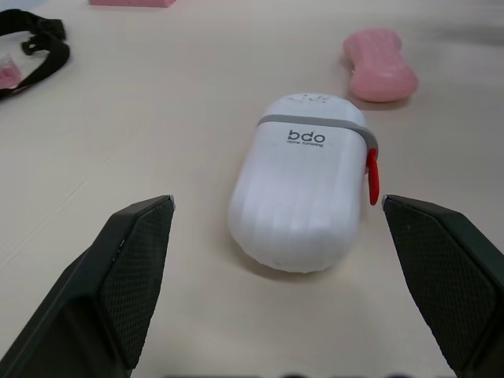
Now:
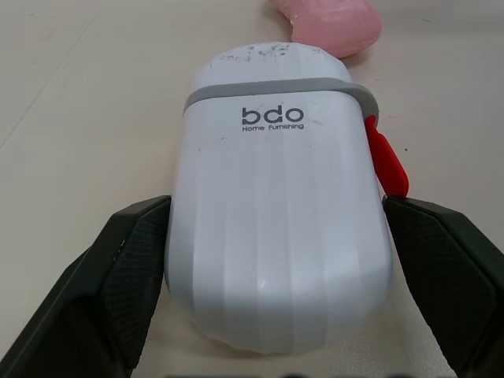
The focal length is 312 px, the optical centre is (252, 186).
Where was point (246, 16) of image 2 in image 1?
[329, 63]
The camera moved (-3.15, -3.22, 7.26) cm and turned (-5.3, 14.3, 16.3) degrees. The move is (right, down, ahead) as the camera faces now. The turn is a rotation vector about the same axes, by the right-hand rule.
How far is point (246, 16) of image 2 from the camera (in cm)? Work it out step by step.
Same point in image 1: (329, 63)
Lens distortion: small
Without the rotation = (329, 63) rotated by (5.3, -14.3, -16.3) degrees = (210, 25)
Disparity in x = 210 − 246 = -36 px
Pixels from centre = 210 − 252 = -42 px
Depth = (focal length × move right − pixels from centre × move ahead) ÷ disparity = (312 × (-3.15) − (-42) × 7.26) ÷ (-36) = (-982.8 − (-304.92)) ÷ (-36) = -677.88 ÷ (-36) = 18.8 cm
